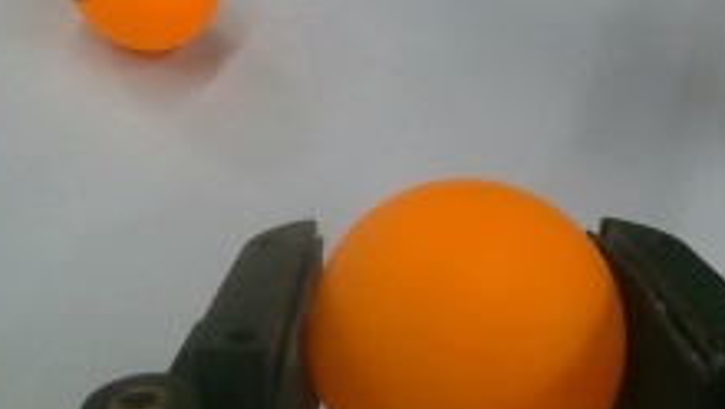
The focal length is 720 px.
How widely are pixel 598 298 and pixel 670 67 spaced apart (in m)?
0.229

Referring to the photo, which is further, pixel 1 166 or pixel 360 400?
pixel 1 166

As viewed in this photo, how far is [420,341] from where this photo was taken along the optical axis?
6.7 cm

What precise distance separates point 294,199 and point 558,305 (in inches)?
4.92

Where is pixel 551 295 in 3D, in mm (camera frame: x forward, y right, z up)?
(68, 18, -9)

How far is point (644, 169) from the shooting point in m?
0.231

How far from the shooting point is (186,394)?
6.0 centimetres

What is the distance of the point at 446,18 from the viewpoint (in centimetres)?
25.0

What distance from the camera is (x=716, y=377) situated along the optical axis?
2.27 inches

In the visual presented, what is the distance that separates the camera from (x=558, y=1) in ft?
0.901

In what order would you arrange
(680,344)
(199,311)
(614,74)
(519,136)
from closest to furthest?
(680,344) → (199,311) → (519,136) → (614,74)

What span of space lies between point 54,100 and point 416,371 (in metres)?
0.151

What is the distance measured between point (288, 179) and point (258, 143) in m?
0.014

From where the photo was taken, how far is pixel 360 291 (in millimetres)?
72

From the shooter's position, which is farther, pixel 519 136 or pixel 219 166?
pixel 519 136

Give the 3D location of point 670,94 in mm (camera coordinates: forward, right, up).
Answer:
(260, 114, 40)

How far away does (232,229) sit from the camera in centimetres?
17.6
